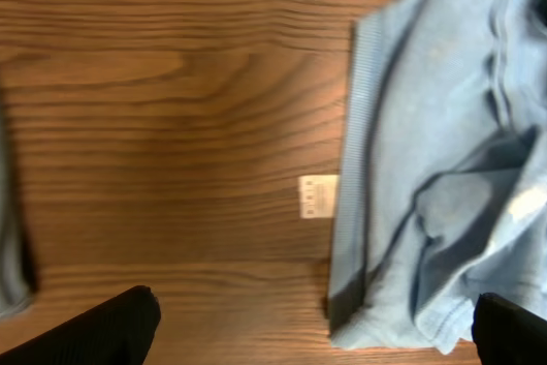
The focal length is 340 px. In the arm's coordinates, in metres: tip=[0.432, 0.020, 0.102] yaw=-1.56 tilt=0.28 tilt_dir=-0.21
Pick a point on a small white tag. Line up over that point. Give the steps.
Small white tag: pixel (317, 195)
Going straight down, the gripper lands at: (302, 208)
Gap right in the picture ≈ 0.009 m
Gap up in the picture ≈ 0.007 m
Picture right, in the arm's axes = (cos(yaw), sin(yaw)) = (cos(-1.56), sin(-1.56)) = (0.011, -1.000)
Picture up, in the arm's axes = (-sin(yaw), cos(yaw)) = (1.000, 0.011)
Move = gap right · picture right + gap up · picture up = 0.009 · (0.011, -1.000) + 0.007 · (1.000, 0.011) = (0.007, -0.009) m
New position = tip + move = (0.432, 0.020) + (0.007, -0.009) = (0.439, 0.011) m
Length of the move = √(0.007² + (-0.009)²) = 0.011 m
Lined up already (within 0.02 m)? 0.011 < 0.02, so yes
